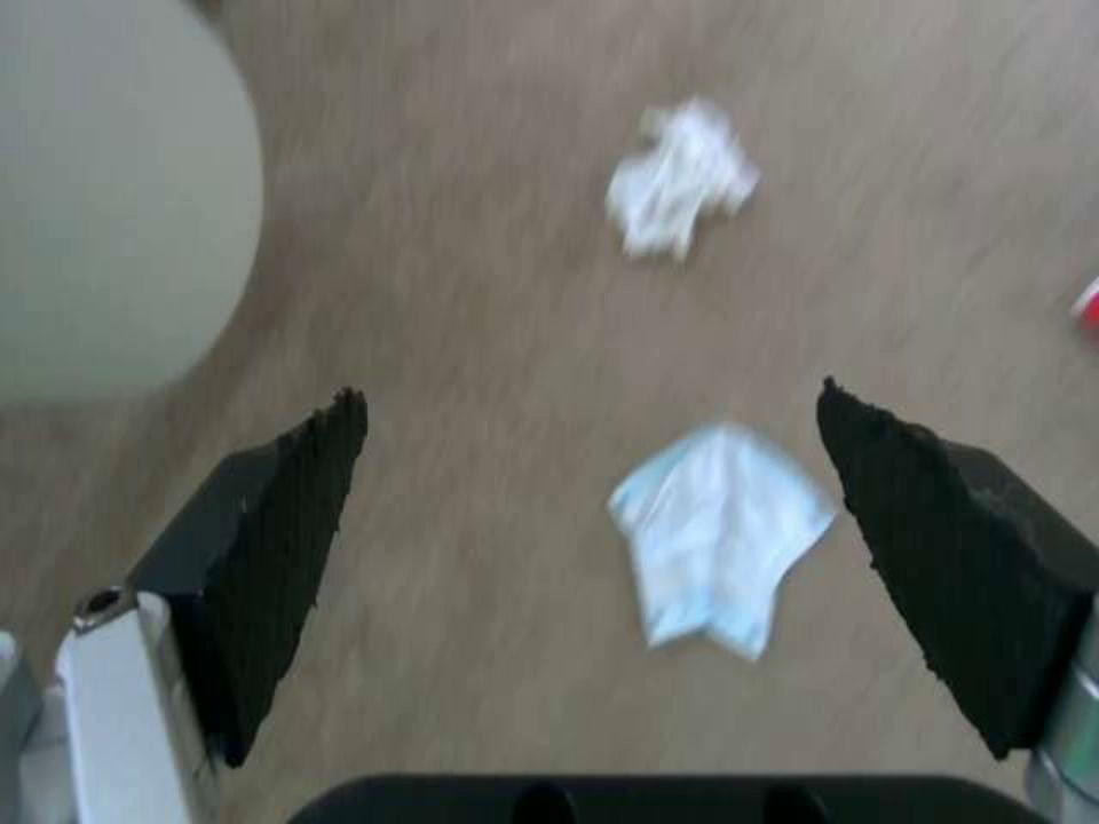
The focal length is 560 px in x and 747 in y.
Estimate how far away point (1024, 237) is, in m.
0.386
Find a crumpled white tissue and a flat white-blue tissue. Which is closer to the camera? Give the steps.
Crumpled white tissue: at (682, 189), depth: about 44.0 cm
Flat white-blue tissue: at (721, 533), depth: about 36.4 cm
Comparison: 36.4 < 44.0
Answer: flat white-blue tissue
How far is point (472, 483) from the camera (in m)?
0.426
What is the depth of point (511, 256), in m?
0.476
